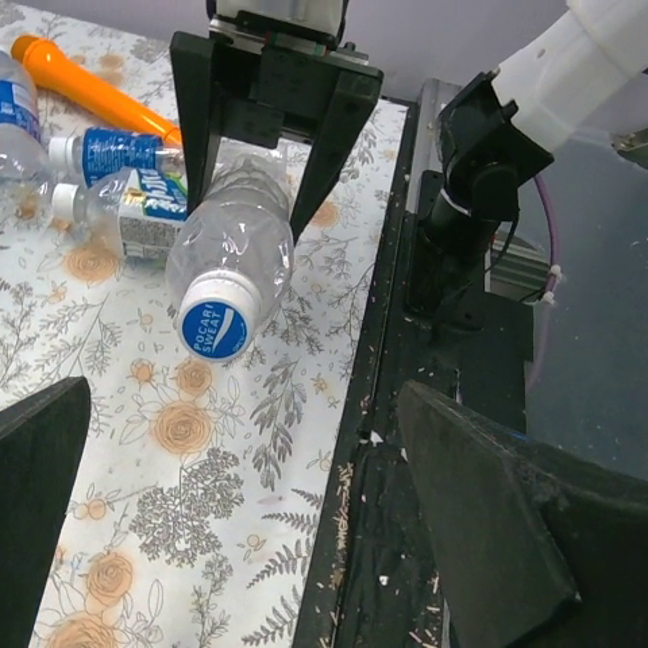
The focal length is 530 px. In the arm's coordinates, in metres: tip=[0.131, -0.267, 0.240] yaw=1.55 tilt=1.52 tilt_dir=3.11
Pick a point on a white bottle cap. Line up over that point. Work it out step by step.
White bottle cap: at (220, 309)
Going straight down, the gripper lands at: (206, 572)
Offset right in the image ≈ -0.007 m (measured in the arm's xy plane; from this camera angle, the point appears right of the landing spot)
Offset up in the image ≈ 0.047 m
Image right, in the arm's axes = (cos(yaw), sin(yaw)) = (cos(1.55), sin(1.55)) = (0.021, 1.000)
Image up, in the arm's axes = (-sin(yaw), cos(yaw)) = (-1.000, 0.021)
Move = offset right * image right + offset up * image up = -0.007 * (0.021, 1.000) + 0.047 * (-1.000, 0.021) = (-0.047, -0.006) m
New position = tip + move = (0.131, -0.267) + (-0.047, -0.006) = (0.084, -0.273) m
Distance to move = sqrt((-0.047)^2 + (-0.006)^2) = 0.047 m
Lined up already (within 0.02 m)? 0.047 >= 0.02, so no
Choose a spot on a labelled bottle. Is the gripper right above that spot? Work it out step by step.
Labelled bottle: at (96, 154)
Going straight down, the gripper lands at: (206, 572)
Offset right in the image ≈ -0.114 m
Offset up in the image ≈ 0.313 m
Image right, in the arm's axes = (cos(yaw), sin(yaw)) = (cos(1.55), sin(1.55)) = (0.021, 1.000)
Image up, in the arm's axes = (-sin(yaw), cos(yaw)) = (-1.000, 0.021)
Move = offset right * image right + offset up * image up = -0.114 * (0.021, 1.000) + 0.313 * (-1.000, 0.021) = (-0.315, -0.107) m
New position = tip + move = (0.131, -0.267) + (-0.315, -0.107) = (-0.184, -0.374) m
Distance to move = sqrt((-0.315)^2 + (-0.107)^2) = 0.333 m
Lined up (within 0.02 m)? 0.333 >= 0.02, so no
